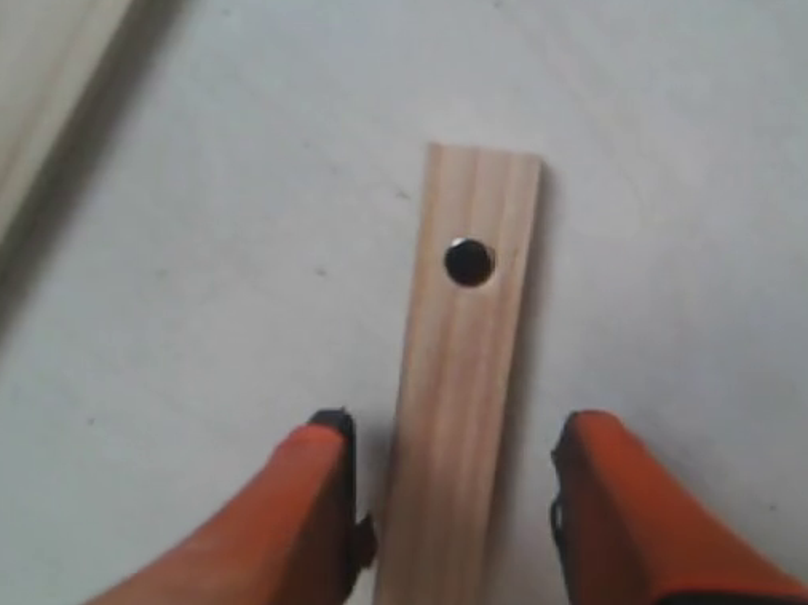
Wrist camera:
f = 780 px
Horizontal and vertical move so the jaws point at the stick seen at 481,192 in centimetres? A rough figure will do.
0cm right and 4cm up
Give me the depth of the stick seen at 481,192. (Unit: centimetres) A rough figure will do.
11cm
